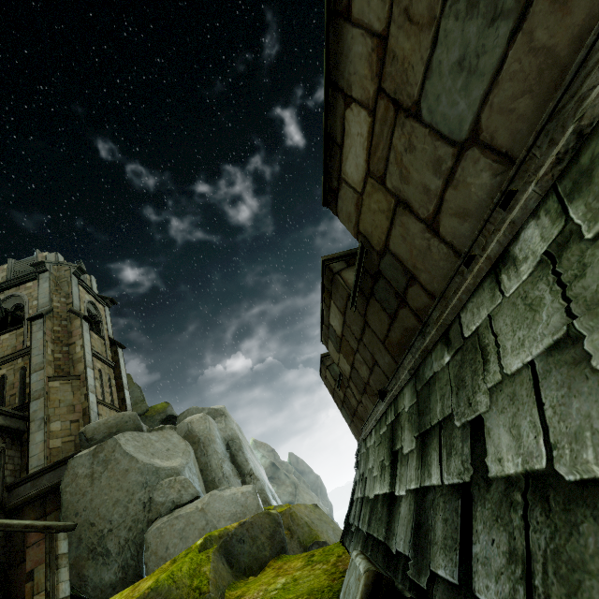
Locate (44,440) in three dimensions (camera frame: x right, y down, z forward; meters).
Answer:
(-12.00, 6.62, 14.09)

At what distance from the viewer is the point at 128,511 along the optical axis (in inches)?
456

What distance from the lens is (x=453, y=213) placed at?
1.85 meters

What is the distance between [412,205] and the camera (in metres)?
2.17

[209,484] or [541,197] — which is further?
[209,484]

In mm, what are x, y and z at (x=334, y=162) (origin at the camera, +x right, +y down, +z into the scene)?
(341, -1331, 2906)

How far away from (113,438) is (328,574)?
39.8 ft

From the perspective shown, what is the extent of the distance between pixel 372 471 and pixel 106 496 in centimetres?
1274

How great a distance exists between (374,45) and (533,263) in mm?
1673

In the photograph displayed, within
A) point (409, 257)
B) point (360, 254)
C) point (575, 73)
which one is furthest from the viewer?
point (360, 254)

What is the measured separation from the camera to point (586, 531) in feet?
2.51

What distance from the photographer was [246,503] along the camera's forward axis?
11.7 m

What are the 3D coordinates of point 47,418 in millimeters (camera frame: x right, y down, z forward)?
(-12481, 5905, 14820)

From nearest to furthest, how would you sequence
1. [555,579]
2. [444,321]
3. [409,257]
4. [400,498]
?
[555,579], [444,321], [409,257], [400,498]

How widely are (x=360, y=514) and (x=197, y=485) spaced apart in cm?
1245

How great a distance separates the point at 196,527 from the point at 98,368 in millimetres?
13770

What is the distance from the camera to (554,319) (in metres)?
1.00

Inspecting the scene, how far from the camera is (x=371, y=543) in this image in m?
3.35

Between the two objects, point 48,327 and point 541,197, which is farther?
point 48,327

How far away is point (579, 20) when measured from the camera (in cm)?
103

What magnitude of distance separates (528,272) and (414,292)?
140cm

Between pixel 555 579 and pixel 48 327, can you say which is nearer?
pixel 555 579

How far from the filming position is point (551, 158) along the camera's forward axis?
1068 mm
